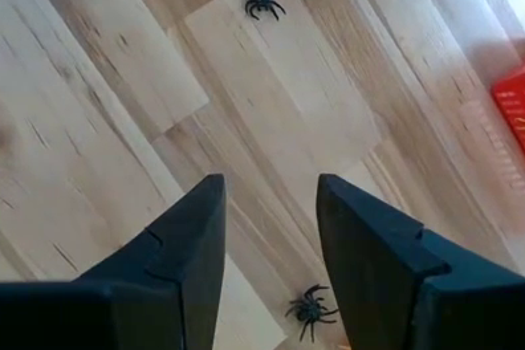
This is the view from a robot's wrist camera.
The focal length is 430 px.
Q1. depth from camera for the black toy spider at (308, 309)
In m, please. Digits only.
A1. 0.264

